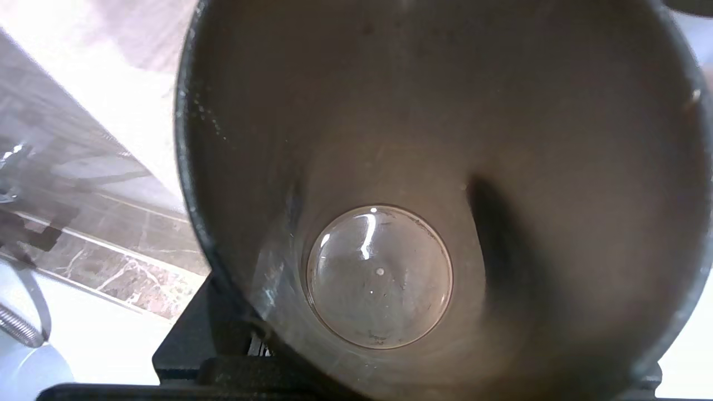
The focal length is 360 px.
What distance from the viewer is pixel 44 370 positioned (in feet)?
1.687

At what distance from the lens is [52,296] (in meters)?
0.558

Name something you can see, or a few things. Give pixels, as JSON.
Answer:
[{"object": "dark cup", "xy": [379, 167]}]

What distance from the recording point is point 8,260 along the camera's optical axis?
594 mm

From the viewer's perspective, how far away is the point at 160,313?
0.545 metres

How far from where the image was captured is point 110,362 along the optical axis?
0.510 m

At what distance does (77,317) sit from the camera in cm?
54.1

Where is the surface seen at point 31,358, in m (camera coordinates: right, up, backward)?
(-0.474, -0.220, -0.521)

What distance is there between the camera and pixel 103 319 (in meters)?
0.537

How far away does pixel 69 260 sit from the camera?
23.46 inches

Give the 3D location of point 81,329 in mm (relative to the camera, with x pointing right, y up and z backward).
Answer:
(-412, -184, -533)
